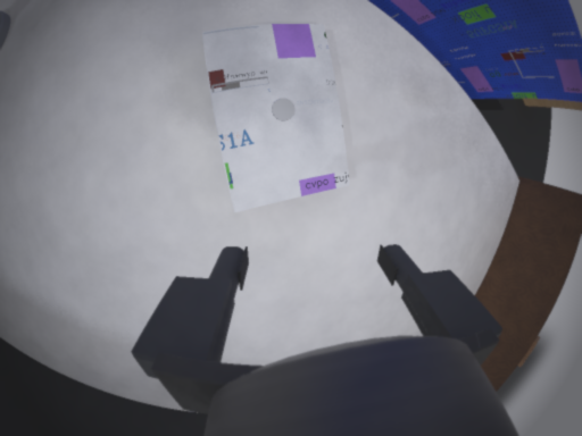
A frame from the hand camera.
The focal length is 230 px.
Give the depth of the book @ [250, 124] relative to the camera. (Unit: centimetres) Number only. 19.2
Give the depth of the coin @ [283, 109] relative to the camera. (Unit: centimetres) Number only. 19.4
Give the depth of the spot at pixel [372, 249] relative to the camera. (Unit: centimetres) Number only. 29.8
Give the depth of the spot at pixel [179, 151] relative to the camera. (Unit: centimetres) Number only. 19.8
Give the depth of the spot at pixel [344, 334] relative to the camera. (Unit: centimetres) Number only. 33.5
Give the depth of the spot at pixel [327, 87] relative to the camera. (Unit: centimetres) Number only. 20.1
